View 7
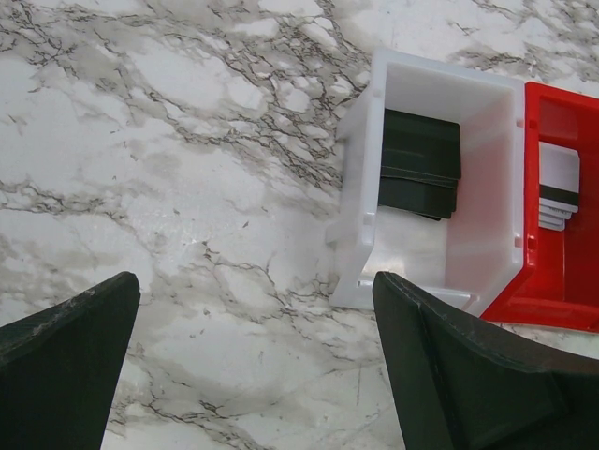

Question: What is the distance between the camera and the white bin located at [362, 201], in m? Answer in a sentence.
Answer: The estimated depth of the white bin located at [362, 201] from the camera is 0.267 m.

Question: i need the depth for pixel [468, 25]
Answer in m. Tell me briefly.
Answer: Pixel [468, 25] sits 0.406 m from the camera.

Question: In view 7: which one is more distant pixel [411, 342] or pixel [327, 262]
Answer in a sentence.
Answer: Comparing how far pixel [411, 342] and pixel [327, 262] are from the camera, the farther is pixel [327, 262].

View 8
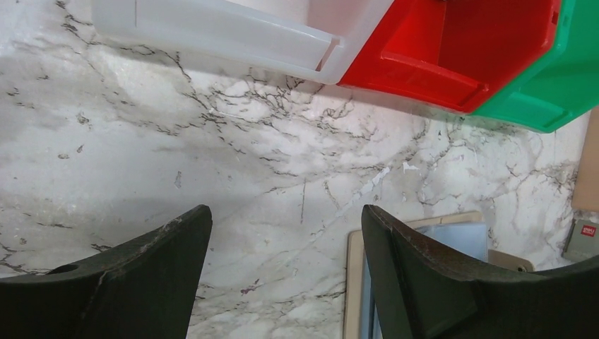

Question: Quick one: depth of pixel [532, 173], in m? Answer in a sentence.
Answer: From where the picture was taken, pixel [532, 173] is about 0.341 m away.

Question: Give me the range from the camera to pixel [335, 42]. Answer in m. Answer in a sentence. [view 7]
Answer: Seen from the camera, pixel [335, 42] lies at a depth of 0.369 m.

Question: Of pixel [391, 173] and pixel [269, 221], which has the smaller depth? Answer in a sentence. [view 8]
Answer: Of pixel [391, 173] and pixel [269, 221], the camera is closer to pixel [269, 221].

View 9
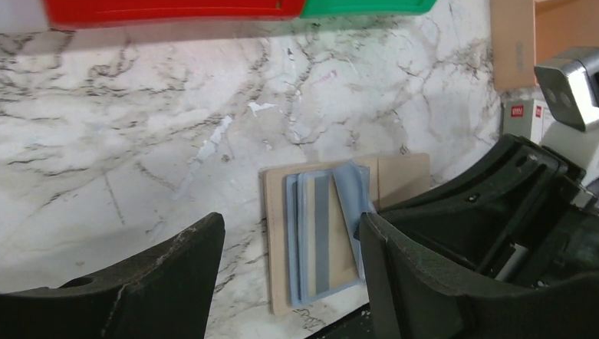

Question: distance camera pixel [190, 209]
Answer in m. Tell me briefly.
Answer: The depth of pixel [190, 209] is 0.198 m.

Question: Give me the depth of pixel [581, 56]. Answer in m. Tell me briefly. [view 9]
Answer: The camera is separated from pixel [581, 56] by 0.175 m.

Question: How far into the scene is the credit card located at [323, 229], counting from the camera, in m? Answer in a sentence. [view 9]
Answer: The credit card located at [323, 229] has a depth from the camera of 0.236 m.

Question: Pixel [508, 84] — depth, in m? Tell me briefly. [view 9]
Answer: Along the camera's viewing axis, pixel [508, 84] is 0.357 m out.

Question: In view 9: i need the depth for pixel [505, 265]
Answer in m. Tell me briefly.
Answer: The photo places pixel [505, 265] at a depth of 0.189 m.

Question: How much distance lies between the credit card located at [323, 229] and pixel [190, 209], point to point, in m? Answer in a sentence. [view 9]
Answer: A straight line from the credit card located at [323, 229] to pixel [190, 209] would be 0.092 m long.

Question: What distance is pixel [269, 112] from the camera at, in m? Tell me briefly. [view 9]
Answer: The z-distance from the camera to pixel [269, 112] is 0.222 m.

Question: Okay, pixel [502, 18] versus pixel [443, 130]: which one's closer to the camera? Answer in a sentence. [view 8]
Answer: Between pixel [443, 130] and pixel [502, 18], the nearer to the camera turns out to be pixel [502, 18].

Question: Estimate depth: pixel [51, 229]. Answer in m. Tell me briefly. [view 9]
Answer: Looking through the camera, pixel [51, 229] is about 0.163 m away.

